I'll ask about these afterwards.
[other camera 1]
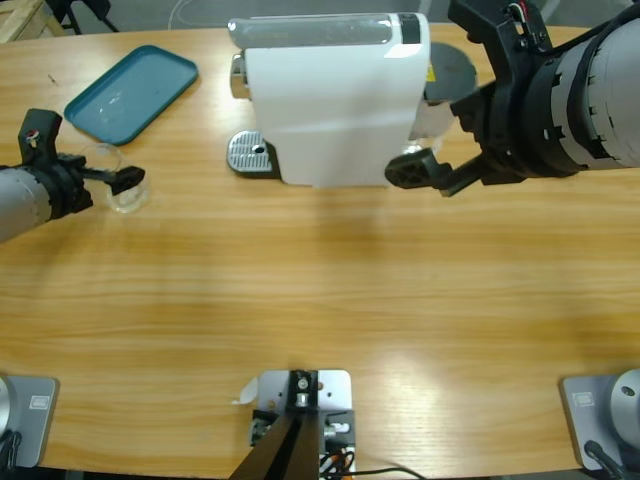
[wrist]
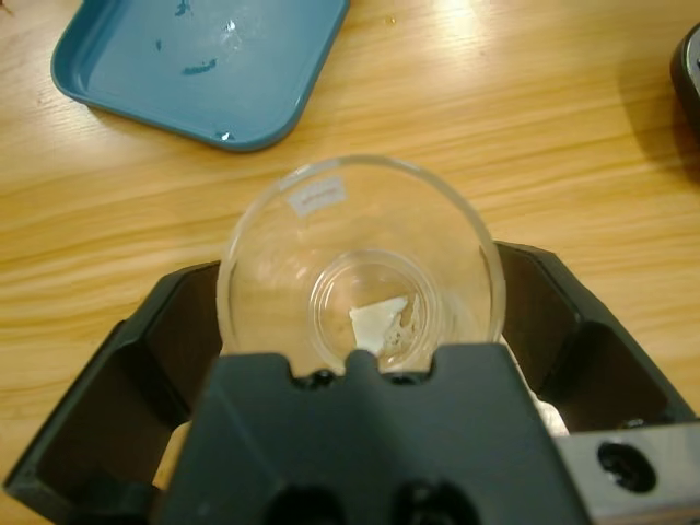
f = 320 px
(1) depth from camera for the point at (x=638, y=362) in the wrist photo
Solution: 6.2 cm
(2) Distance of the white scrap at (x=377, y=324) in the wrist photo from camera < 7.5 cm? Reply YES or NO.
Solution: NO
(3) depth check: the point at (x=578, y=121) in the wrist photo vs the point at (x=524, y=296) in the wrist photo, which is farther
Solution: the point at (x=578, y=121) in the wrist photo
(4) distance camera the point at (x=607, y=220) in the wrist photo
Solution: 15.9 cm
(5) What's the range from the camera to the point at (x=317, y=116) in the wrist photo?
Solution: 18.4 cm
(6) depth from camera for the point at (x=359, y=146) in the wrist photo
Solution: 17.9 cm
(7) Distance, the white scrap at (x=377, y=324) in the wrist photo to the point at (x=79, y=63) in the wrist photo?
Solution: 25.5 cm
